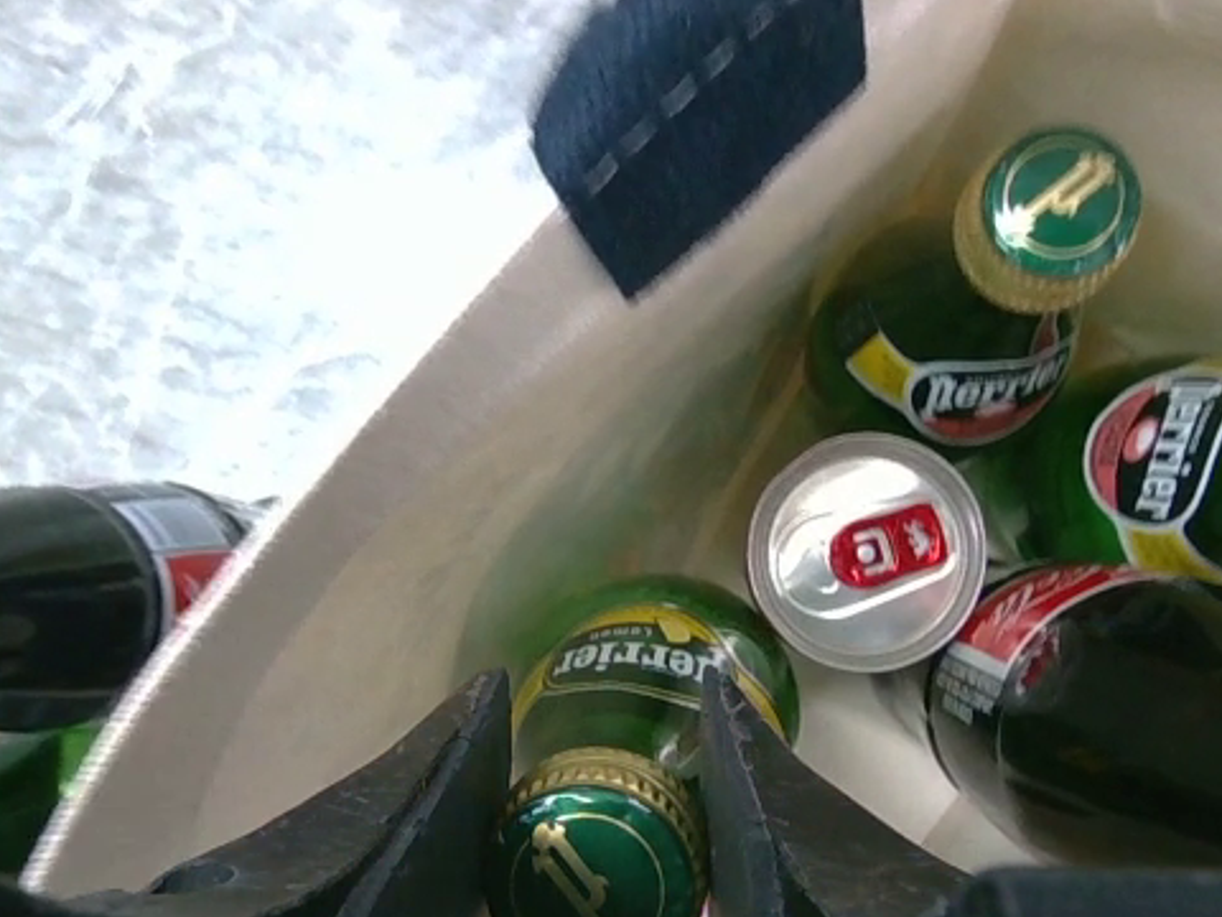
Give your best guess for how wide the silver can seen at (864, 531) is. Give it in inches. 2.0in.
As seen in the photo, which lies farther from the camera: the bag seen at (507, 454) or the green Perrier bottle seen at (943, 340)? The green Perrier bottle.
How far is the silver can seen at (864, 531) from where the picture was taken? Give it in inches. 8.5in.
